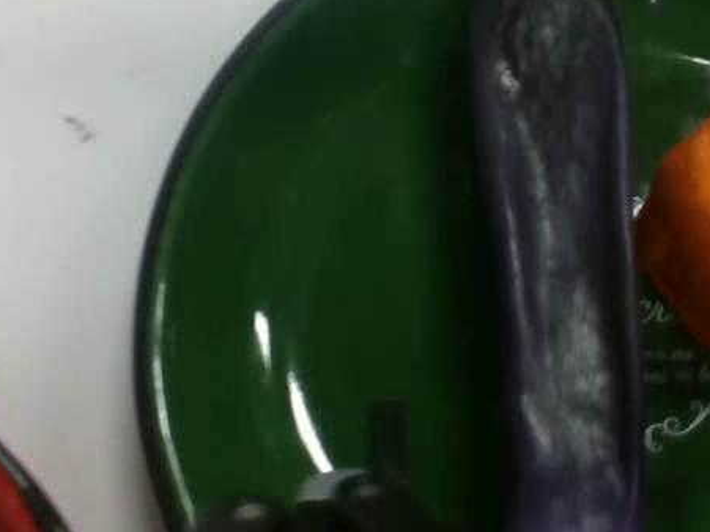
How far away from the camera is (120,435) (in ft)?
0.810

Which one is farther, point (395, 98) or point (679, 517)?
point (395, 98)

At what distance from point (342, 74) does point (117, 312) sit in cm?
8.6

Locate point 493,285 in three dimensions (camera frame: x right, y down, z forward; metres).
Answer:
(0.033, 0.005, 0.225)

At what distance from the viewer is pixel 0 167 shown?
272 mm

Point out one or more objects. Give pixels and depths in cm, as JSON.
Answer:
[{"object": "green plate", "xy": [332, 254], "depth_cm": 24.8}, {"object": "eggplant", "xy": [561, 287], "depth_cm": 21.3}]

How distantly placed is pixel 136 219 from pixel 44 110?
0.043 metres

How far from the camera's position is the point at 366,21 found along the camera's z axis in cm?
24.6

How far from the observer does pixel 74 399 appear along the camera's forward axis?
25.1 cm

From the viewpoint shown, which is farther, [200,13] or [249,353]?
[200,13]

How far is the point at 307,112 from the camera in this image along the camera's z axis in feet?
0.812

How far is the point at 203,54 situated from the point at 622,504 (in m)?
0.166

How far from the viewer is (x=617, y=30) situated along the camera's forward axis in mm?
230

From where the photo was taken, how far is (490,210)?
0.222 metres

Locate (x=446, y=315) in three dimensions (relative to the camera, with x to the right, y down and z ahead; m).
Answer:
(0.023, 0.013, 0.243)

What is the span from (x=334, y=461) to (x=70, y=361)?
75mm

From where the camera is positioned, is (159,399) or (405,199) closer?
(159,399)

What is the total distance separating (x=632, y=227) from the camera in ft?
0.716
